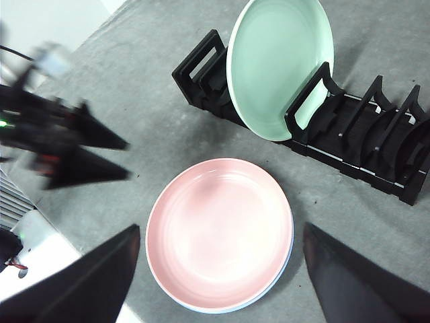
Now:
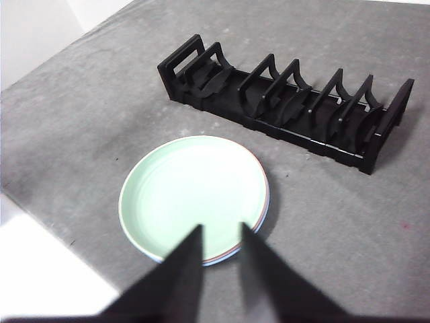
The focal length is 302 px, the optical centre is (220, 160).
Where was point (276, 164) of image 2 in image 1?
[303, 187]
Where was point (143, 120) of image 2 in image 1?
[162, 130]
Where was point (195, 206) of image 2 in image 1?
[216, 236]
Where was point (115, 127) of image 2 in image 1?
[135, 138]
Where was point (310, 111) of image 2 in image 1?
[341, 135]
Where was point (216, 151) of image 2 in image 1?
[237, 173]
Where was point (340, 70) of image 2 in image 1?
[380, 77]
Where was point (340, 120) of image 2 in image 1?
[377, 148]
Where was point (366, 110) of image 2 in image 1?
[411, 122]
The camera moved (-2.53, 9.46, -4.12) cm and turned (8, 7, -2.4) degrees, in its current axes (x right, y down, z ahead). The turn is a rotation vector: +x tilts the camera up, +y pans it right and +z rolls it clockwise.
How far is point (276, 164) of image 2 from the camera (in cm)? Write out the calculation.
Match in image 1: (303, 187)
Lens distortion: small
With the camera's turn undone = (303, 187) rotated by (-8, -7, 2.4) degrees = (264, 232)
Parallax in y = 232 − 164 = 68 px
Pixels from centre = 232 − 160 = 72 px
Depth = (focal length × move down − pixels from centre × move ahead) ÷ parallax = (302 × 9.46 − 72 × (-4.12)) ÷ 68 = (2856.92 − (-296.64)) ÷ 68 = 3153.56 ÷ 68 = 46.4 cm
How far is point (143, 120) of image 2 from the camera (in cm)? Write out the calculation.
Match in image 1: (162, 130)
Lens distortion: small
With the camera's turn undone = (162, 130) rotated by (-8, -7, 2.4) degrees = (123, 169)
Parallax in y = 169 − 120 = 49 px
Pixels from centre = 169 − 160 = 9 px
Depth = (focal length × move down − pixels from centre × move ahead) ÷ parallax = (302 × 9.46 − 9 × (-4.12)) ÷ 49 = (2856.92 − (-37.08)) ÷ 49 = 2894 ÷ 49 = 59.1 cm
